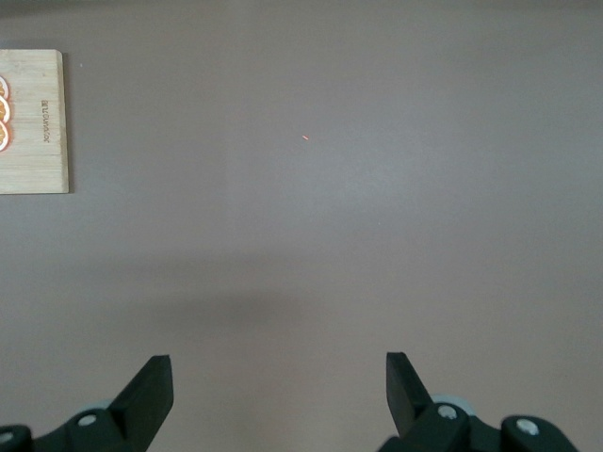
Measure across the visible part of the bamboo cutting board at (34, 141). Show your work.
Real size ≈ 23.5 cm
Endpoints: (34, 50), (34, 192)
Apparent size = 192 - 50 = 142 px
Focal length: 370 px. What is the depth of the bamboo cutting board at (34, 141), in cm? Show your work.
Distance from the camera = focal length × real size / apparent size = 370 × 23.5 / 142 = 61.2 cm
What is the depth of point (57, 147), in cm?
60.8
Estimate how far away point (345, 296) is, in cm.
64.2
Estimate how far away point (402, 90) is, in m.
0.62
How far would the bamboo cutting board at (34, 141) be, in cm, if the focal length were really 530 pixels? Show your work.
Distance from the camera = focal length × real size / apparent size = 530 × 23.5 / 142 = 87.7 cm
